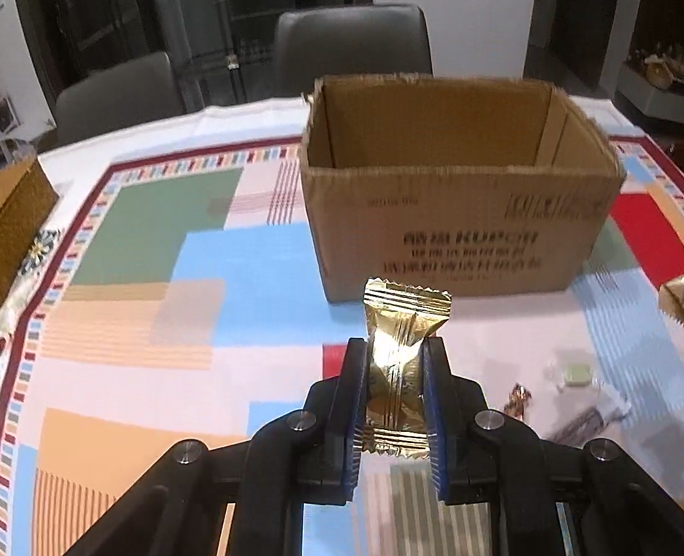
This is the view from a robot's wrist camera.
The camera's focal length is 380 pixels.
<question>What distance is point x=574, y=124 from the camera at?</question>
<answer>265 mm.</answer>
<question>Do you think point x=483, y=4 or point x=250, y=40 is closer to the camera?</question>
<answer>Point x=483, y=4.</answer>
<question>From where the camera sits, does point x=606, y=503 lie nearer than point x=313, y=491? Reply YES or NO.</question>
<answer>YES.</answer>
